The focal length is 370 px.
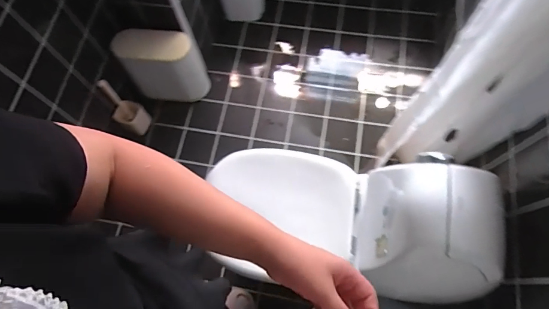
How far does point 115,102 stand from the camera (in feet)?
4.579

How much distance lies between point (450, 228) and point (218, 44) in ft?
4.759

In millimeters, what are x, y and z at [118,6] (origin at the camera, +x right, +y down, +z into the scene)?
(-570, -540, 1326)

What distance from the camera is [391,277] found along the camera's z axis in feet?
3.001

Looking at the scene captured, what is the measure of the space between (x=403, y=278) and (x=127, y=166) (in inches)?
28.39

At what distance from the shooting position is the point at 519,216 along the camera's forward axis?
0.870m

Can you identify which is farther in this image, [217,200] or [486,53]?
[486,53]

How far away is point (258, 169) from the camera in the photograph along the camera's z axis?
1.122m

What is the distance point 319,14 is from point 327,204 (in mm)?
1126

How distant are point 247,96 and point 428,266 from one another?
114.0cm

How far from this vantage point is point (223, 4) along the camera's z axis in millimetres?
1649

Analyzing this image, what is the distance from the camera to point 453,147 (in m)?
1.087

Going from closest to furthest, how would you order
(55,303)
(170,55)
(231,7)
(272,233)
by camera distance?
1. (55,303)
2. (272,233)
3. (170,55)
4. (231,7)

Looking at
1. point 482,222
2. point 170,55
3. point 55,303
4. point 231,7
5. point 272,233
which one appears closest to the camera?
point 55,303

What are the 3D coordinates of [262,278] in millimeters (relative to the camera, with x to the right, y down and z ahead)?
(-33, 338, 1028)

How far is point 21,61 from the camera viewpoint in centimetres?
112.9

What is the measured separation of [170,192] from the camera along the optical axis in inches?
16.93

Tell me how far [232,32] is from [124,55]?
606mm

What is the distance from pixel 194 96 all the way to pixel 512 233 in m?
1.279

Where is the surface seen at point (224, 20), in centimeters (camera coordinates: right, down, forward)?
(-24.3, -65.5, 177.9)

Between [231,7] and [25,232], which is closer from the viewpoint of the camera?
[25,232]

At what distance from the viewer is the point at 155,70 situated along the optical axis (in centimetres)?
143.9

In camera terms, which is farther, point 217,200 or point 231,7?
point 231,7
